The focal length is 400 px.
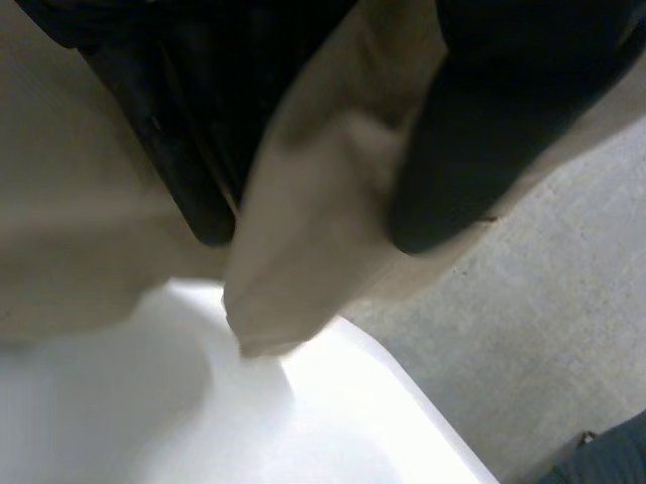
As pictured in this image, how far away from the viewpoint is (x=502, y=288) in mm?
934

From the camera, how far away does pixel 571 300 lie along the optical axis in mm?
958

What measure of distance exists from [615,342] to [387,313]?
24.19 inches

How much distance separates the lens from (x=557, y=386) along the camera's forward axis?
3.289ft

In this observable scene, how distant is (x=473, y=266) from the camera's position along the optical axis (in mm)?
914

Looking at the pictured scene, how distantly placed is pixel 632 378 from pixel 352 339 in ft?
2.748

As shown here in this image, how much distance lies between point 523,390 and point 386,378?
1.949ft

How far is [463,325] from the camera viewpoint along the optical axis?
0.939m

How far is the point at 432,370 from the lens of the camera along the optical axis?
949 mm

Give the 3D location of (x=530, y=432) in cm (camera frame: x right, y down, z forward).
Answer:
(53.7, 48.6, 102.1)

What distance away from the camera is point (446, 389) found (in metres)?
0.967

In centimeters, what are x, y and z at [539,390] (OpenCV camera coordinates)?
(54.8, 37.0, 99.9)

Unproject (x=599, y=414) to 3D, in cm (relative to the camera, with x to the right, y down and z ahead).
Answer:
(72.8, 45.0, 103.9)

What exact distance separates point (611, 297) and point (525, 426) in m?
0.389

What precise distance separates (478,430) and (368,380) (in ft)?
2.159

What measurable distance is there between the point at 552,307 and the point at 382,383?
0.631 metres

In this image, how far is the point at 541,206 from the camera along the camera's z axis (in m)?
0.899

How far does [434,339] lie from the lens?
3.052 ft
